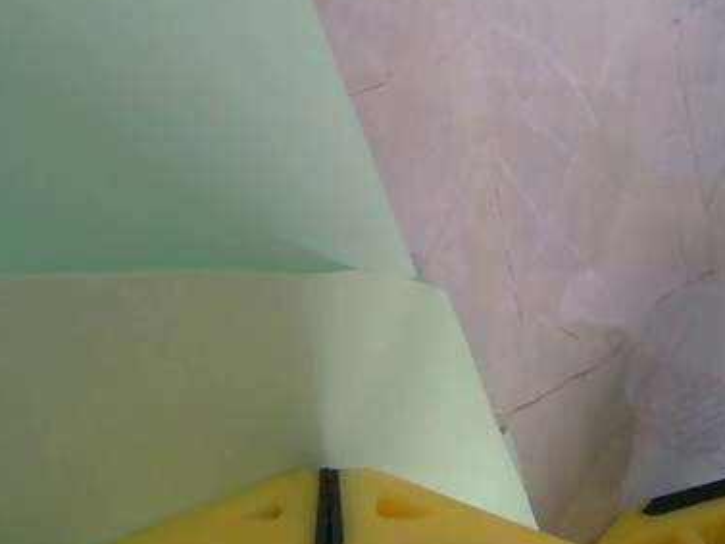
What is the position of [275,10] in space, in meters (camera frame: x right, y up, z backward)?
(-0.009, 0.026, -0.073)

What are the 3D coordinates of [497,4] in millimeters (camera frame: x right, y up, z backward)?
(17, 34, -96)

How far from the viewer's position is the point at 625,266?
0.446 ft

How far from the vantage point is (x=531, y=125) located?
0.352 feet

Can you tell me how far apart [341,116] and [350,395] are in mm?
34

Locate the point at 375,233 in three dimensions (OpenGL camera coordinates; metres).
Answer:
(0.002, 0.005, -0.090)

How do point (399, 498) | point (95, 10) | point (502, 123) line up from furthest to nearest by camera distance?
point (502, 123) > point (399, 498) > point (95, 10)

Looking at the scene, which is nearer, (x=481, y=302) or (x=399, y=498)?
(x=399, y=498)

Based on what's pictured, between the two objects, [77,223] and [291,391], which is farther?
[291,391]

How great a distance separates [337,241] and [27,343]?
0.116ft

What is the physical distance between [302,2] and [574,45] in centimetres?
5.1

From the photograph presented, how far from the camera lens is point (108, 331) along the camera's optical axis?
0.069 meters

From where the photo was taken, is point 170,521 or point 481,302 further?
point 481,302

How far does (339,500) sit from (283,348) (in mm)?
17

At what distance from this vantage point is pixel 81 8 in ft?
0.196

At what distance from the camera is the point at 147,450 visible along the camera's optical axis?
7.5cm

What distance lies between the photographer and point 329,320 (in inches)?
3.47

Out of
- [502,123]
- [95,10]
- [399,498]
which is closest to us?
[95,10]

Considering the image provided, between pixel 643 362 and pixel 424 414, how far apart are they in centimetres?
6.4

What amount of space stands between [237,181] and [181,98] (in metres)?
0.010

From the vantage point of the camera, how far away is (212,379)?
3.09 inches

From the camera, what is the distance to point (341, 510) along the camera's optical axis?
0.259 feet

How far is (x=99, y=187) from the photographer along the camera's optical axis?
65 millimetres
